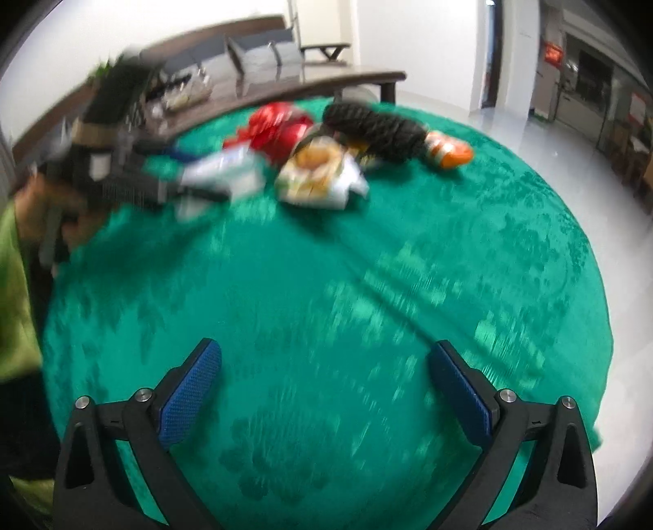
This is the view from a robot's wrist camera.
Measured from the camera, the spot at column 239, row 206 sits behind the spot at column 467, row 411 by 140 mm.
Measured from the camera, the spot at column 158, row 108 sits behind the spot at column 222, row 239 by 302 mm.
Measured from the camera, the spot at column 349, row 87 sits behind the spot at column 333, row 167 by 427 mm.
